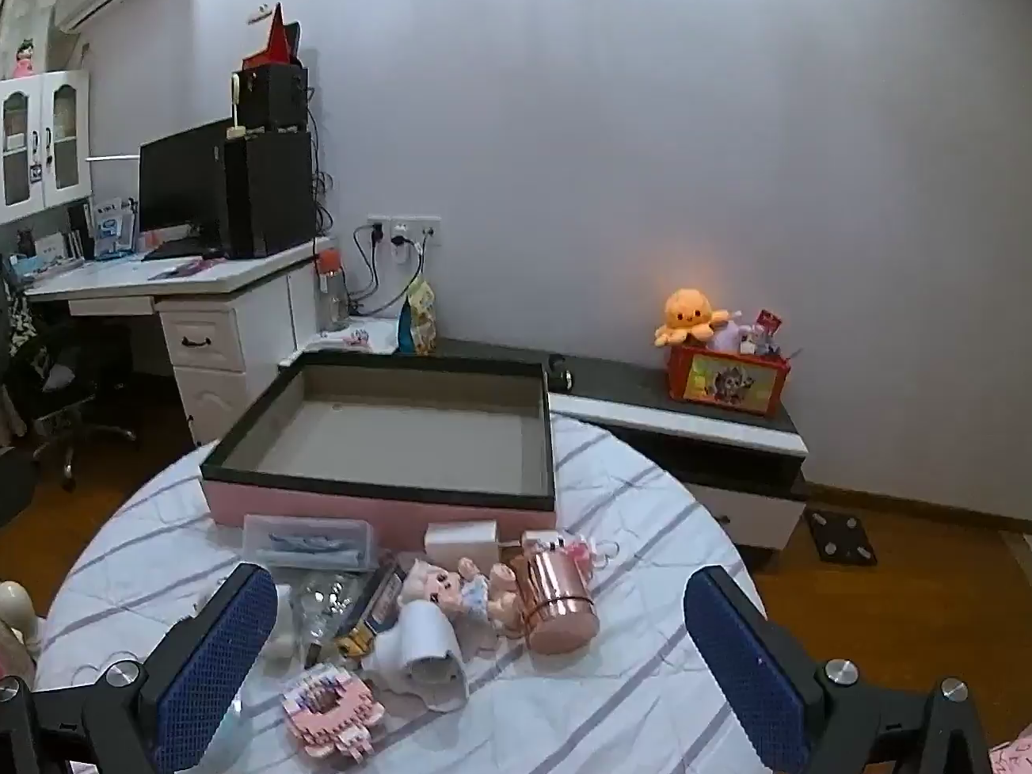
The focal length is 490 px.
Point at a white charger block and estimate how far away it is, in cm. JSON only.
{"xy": [448, 541], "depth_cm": 33.6}
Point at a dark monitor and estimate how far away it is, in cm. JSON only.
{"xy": [180, 169], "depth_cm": 129.6}
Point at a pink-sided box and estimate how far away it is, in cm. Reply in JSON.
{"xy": [400, 441], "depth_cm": 49.5}
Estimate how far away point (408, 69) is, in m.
1.15
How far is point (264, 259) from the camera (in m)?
1.22
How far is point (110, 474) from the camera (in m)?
1.49
